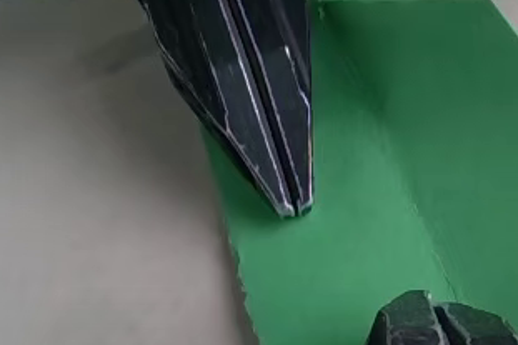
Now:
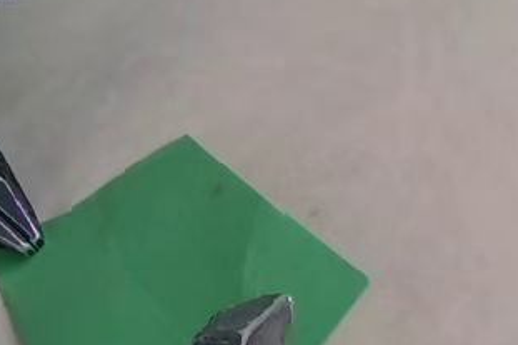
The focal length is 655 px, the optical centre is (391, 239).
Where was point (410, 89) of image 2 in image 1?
out of view
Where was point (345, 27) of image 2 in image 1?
out of view
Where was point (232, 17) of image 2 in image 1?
out of view
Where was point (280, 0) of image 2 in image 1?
out of view
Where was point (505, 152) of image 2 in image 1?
out of view
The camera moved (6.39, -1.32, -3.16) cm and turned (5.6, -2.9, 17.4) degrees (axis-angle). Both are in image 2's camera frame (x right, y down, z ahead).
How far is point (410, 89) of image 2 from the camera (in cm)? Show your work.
In image 1: out of view, so can't triangulate
Depth by eye ≈ 16.8 cm
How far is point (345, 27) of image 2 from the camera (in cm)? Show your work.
In image 1: out of view, so can't triangulate
Depth by eye ≈ 19.1 cm
